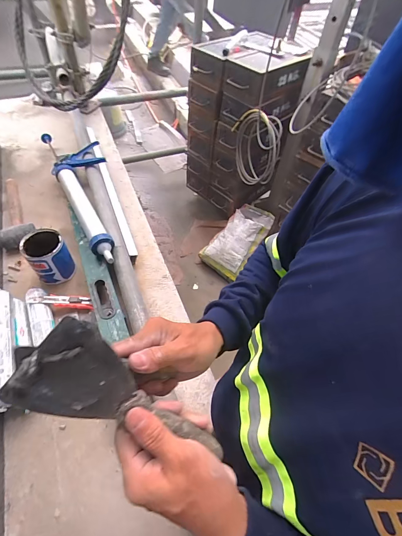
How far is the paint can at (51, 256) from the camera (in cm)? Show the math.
Edges: (33, 232), (65, 282)
Physical size across the view ≈ 16.2 cm
Apparent size = √((65 - 33)² + (282 - 232)²) = 59 px
Focal length ≈ 290 px
Depth = focal length × physical size / apparent size = 290 × 16.2 / 59 = 79.6 cm
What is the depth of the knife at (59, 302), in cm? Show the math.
Edges: (26, 300), (92, 303)
Physical size across the view ≈ 17.2 cm
Apparent size = √((92 - 26)² + (303 - 300)²) = 66 px
Depth = focal length × physical size / apparent size = 290 × 17.2 / 66 = 75.6 cm
